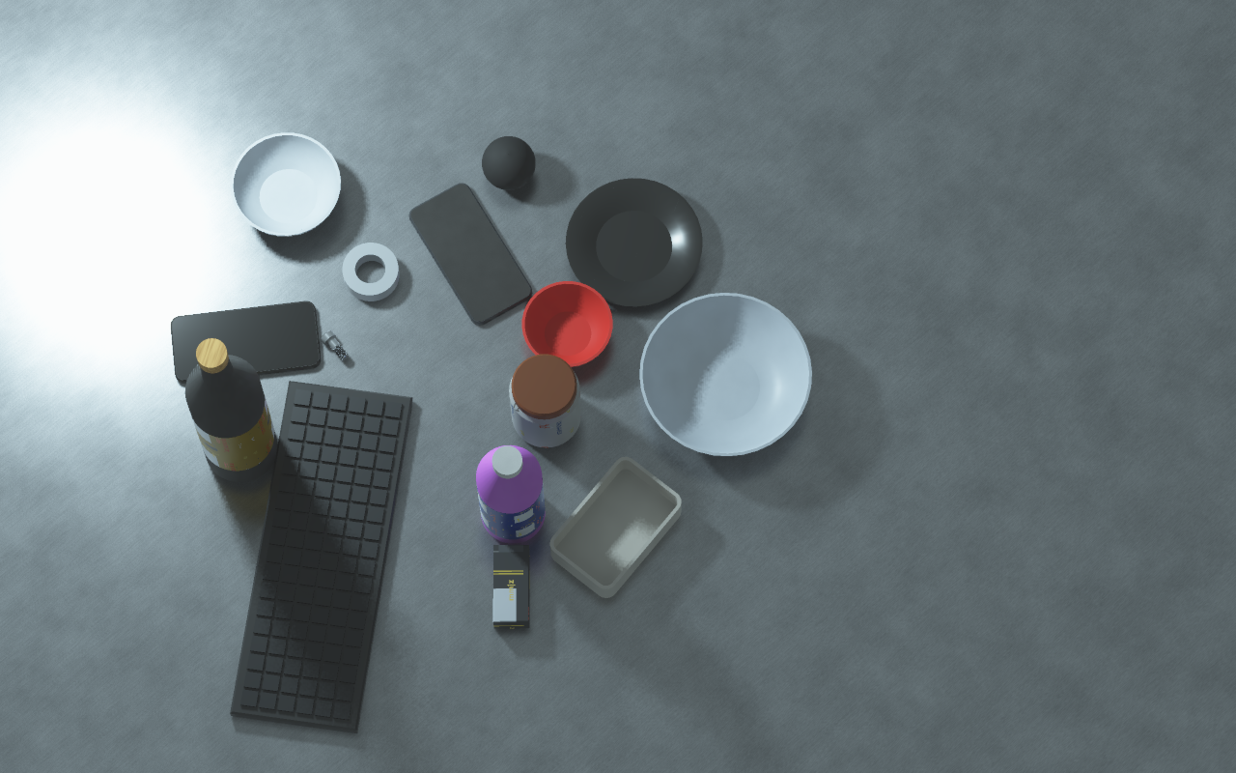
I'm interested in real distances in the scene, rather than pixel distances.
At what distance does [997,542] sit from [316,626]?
2.305 feet

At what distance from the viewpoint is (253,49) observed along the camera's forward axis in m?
4.39

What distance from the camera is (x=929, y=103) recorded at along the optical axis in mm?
4366

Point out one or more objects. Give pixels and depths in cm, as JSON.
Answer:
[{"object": "keyboard", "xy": [322, 558], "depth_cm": 419.8}, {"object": "bottle", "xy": [230, 414], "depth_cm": 405.0}]

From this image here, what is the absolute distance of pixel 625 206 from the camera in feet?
14.19

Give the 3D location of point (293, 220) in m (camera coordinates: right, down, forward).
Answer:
(-0.342, -0.174, 4.325)

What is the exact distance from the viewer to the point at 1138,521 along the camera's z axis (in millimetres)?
4218

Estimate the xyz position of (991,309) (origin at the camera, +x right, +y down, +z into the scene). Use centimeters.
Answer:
(39.0, -8.0, 429.2)

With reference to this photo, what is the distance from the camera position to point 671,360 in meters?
4.26

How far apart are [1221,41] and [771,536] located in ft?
2.41

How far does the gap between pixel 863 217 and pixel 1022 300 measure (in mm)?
188

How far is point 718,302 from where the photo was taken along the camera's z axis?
4.26 m

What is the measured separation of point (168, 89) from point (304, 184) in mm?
185

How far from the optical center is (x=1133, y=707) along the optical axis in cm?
415.6

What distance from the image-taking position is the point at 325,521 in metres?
4.21
